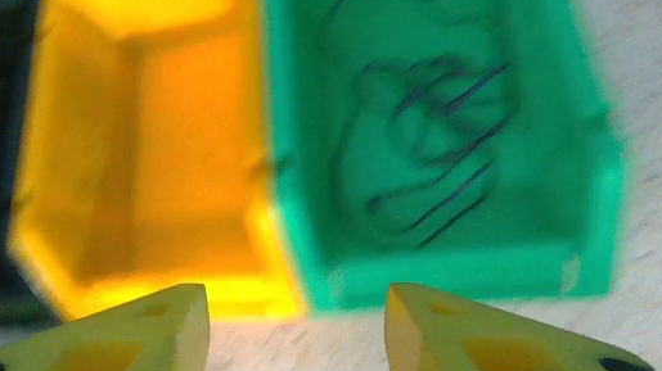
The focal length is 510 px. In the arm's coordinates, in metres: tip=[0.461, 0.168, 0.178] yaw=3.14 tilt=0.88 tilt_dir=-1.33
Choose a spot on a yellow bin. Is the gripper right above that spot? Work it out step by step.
Yellow bin: at (145, 188)
Where the gripper would land: (389, 317)
Error right in the picture: about -0.136 m
Error up in the picture: about 0.073 m
Picture right, in the arm's axes = (cos(yaw), sin(yaw)) = (cos(3.14), sin(3.14)) = (-1.000, 0.002)
Picture up, in the arm's axes = (-sin(yaw), cos(yaw)) = (-0.002, -1.000)
Move = error right * picture right + error up * picture up = -0.136 * (-1.000, 0.002) + 0.073 * (-0.002, -1.000) = (0.136, -0.073) m
New position = tip + move = (0.461, 0.168) + (0.136, -0.073) = (0.597, 0.095) m
Length of the move = sqrt(0.136^2 + (-0.073)^2) = 0.154 m
Lined up (within 0.02 m)? 0.154 >= 0.02, so no
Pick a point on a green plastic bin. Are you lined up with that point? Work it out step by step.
Green plastic bin: at (450, 154)
Where the gripper would land: (389, 317)
Error right in the picture: about 0.036 m
Error up in the picture: about 0.076 m
Picture right, in the arm's axes = (cos(yaw), sin(yaw)) = (cos(3.14), sin(3.14)) = (-1.000, 0.002)
Picture up, in the arm's axes = (-sin(yaw), cos(yaw)) = (-0.002, -1.000)
Move = error right * picture right + error up * picture up = 0.036 * (-1.000, 0.002) + 0.076 * (-0.002, -1.000) = (-0.036, -0.076) m
New position = tip + move = (0.461, 0.168) + (-0.036, -0.076) = (0.425, 0.092) m
Length of the move = sqrt((-0.036)^2 + (-0.076)^2) = 0.084 m
Lined up (within 0.02 m)? 0.084 >= 0.02, so no
